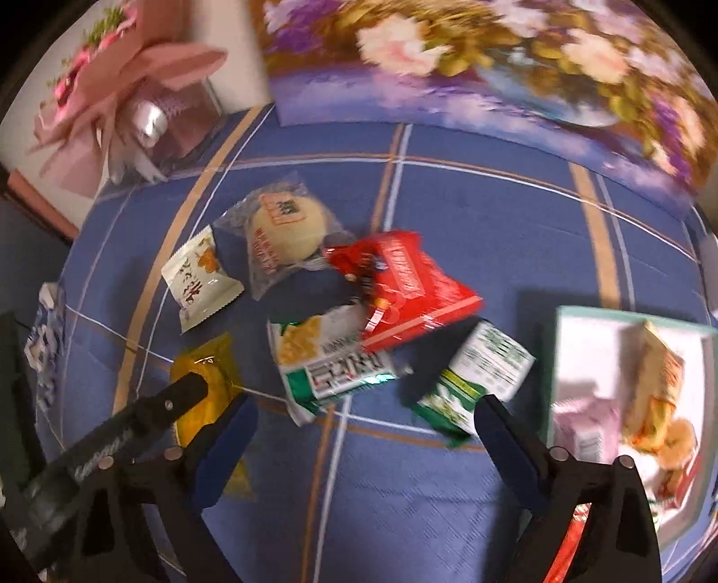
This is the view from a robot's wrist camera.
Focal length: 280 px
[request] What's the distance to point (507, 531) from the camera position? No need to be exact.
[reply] 5 in
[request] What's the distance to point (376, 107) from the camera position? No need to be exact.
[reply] 9 in
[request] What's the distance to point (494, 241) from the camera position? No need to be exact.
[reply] 8 in
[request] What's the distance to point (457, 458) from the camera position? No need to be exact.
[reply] 6 in
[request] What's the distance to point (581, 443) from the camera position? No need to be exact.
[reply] 4 in
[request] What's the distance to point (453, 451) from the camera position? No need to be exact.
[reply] 6 in
